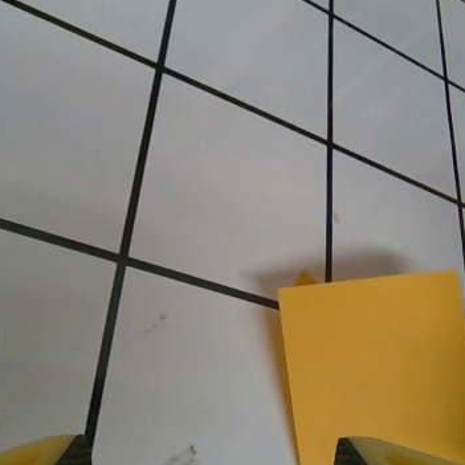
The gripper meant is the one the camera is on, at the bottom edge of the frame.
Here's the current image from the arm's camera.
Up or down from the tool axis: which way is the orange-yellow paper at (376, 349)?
It's down in the gripper's frame.
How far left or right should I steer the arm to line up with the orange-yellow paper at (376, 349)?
7.1cm right.
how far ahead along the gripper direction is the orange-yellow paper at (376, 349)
I'd say 11.6cm.
